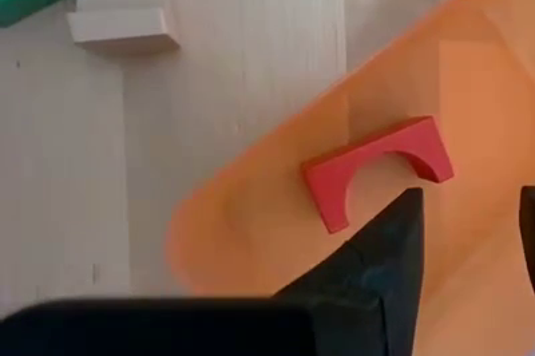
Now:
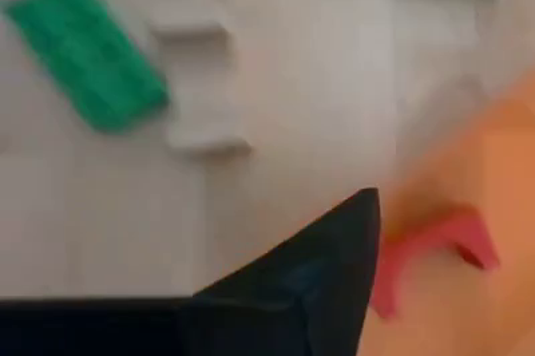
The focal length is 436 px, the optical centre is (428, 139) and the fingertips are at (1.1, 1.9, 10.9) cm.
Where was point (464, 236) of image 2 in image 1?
[418, 148]
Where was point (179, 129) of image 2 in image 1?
[86, 19]
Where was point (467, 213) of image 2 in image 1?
[421, 122]
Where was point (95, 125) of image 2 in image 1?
out of view
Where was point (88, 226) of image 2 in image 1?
out of view
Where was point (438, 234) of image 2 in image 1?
[388, 144]
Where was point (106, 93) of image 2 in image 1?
out of view
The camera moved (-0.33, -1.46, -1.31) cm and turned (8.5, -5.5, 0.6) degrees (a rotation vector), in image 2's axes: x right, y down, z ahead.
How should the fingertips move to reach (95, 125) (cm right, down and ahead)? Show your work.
In image 1: out of view, so can't triangulate
Depth: about 18.1 cm
Right of the camera: about -14.0 cm
Down from the camera: about -0.6 cm
Offset = (right, down, depth) - fingertips = (-14.0, -0.6, 18.1) - (1.1, 1.9, 10.9) = (-15.1, -2.5, 7.2) cm
Would the fingertips close on that exact spot? no
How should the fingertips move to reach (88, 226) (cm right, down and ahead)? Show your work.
In image 1: out of view, so can't triangulate
Depth: about 19.0 cm
Right of the camera: about -15.0 cm
Down from the camera: about 3.9 cm
Offset = (right, down, depth) - fingertips = (-15.0, 3.9, 19.0) - (1.1, 1.9, 10.9) = (-16.1, 2.0, 8.1) cm
Would the fingertips close on that exact spot? no
